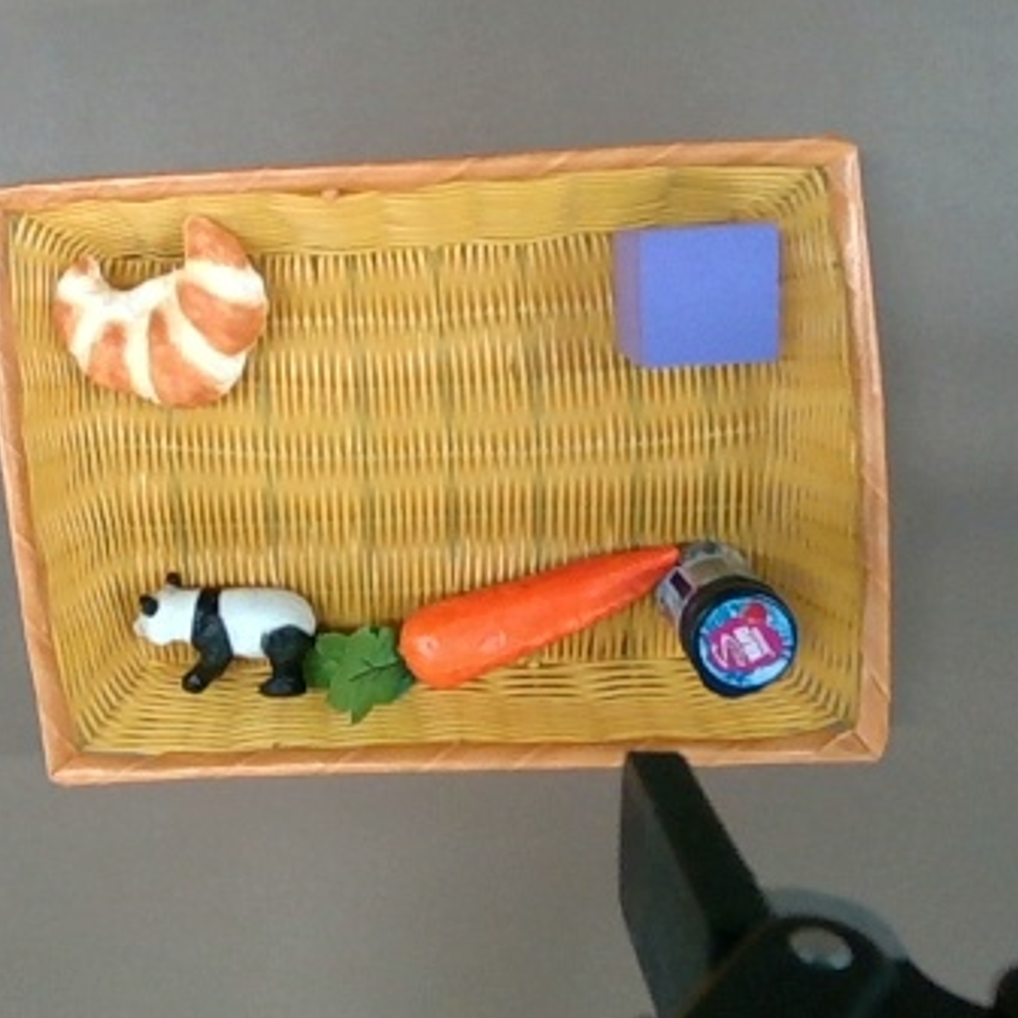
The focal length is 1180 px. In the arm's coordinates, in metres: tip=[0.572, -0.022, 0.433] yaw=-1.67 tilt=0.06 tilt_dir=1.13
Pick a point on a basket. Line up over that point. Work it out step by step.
Basket: pixel (437, 431)
Where the gripper would land: (381, 442)
Offset right in the picture ~ 0.029 m
Offset up in the picture ~ 0.005 m
Picture right, in the arm's axes = (cos(yaw), sin(yaw)) = (cos(-1.67), sin(-1.67)) = (-0.099, -0.995)
Picture up, in the arm's axes = (-sin(yaw), cos(yaw)) = (0.995, -0.099)
Move = offset right * picture right + offset up * picture up = 0.029 * (-0.099, -0.995) + 0.005 * (0.995, -0.099) = (0.002, -0.029) m
New position = tip + move = (0.572, -0.022) + (0.002, -0.029) = (0.574, -0.051) m
Length of the move = sqrt(0.002**2 + (-0.029)**2) = 0.029 m
Lined up already (within 0.02 m)? 0.029 >= 0.02, so no
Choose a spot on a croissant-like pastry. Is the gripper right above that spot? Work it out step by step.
Croissant-like pastry: pixel (168, 340)
Where the gripper would land: (381, 442)
Offset right in the picture ~ -0.096 m
Offset up in the picture ~ 0.055 m
Picture right, in the arm's axes = (cos(yaw), sin(yaw)) = (cos(-1.67), sin(-1.67)) = (-0.099, -0.995)
Picture up, in the arm's axes = (-sin(yaw), cos(yaw)) = (0.995, -0.099)
Move = offset right * picture right + offset up * picture up = -0.096 * (-0.099, -0.995) + 0.055 * (0.995, -0.099) = (0.064, 0.090) m
New position = tip + move = (0.572, -0.022) + (0.064, 0.090) = (0.636, 0.068) m
Length of the move = sqrt(0.064**2 + 0.090**2) = 0.110 m
Lined up (within 0.02 m)? 0.110 >= 0.02, so no
